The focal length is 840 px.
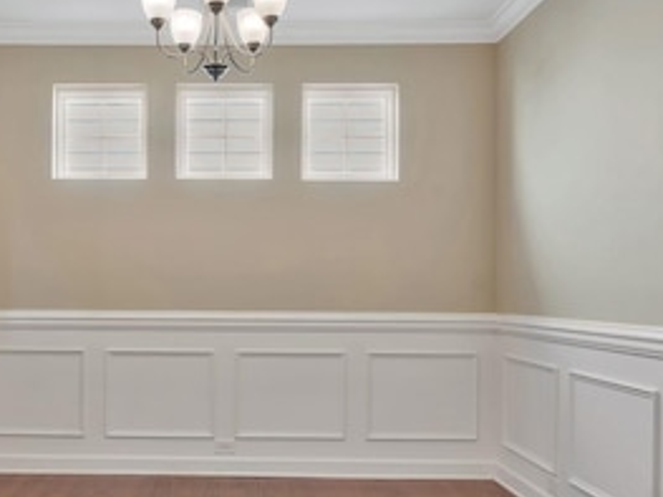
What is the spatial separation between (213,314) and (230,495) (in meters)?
1.18

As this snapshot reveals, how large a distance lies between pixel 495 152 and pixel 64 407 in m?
3.21

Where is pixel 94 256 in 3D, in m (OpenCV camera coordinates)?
(-1.53, 0.05, 5.29)

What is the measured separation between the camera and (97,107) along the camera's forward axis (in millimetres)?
5414

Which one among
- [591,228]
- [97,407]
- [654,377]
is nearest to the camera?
[654,377]

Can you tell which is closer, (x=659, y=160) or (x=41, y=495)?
(x=659, y=160)

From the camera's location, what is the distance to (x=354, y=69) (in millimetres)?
5565

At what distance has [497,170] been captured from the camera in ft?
18.4

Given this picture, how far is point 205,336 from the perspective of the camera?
5328mm

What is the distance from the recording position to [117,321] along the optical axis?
17.2 ft

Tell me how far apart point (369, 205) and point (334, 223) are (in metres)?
0.25

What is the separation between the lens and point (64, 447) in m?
5.16

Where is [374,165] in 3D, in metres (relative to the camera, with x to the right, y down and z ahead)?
(0.25, -0.53, 5.61)

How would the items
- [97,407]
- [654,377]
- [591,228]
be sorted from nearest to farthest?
[654,377]
[591,228]
[97,407]

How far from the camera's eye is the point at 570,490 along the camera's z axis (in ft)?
14.3

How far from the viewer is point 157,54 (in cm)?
540

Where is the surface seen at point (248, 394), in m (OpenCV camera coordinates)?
(-0.54, 0.95, 5.35)

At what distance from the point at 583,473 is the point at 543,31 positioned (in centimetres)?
236

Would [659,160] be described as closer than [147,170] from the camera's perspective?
Yes

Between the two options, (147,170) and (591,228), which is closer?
(591,228)

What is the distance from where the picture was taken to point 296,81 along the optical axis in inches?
218

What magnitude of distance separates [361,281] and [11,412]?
95.1 inches

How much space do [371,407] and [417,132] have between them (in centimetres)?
178
